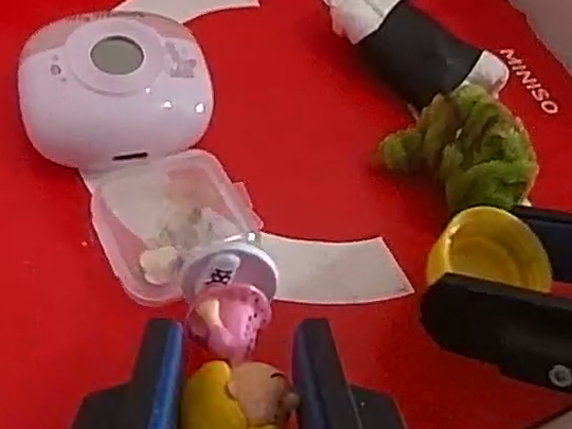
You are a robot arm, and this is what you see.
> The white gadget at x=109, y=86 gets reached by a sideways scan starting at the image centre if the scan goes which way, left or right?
Left
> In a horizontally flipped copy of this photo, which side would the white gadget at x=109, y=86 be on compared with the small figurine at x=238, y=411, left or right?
Right
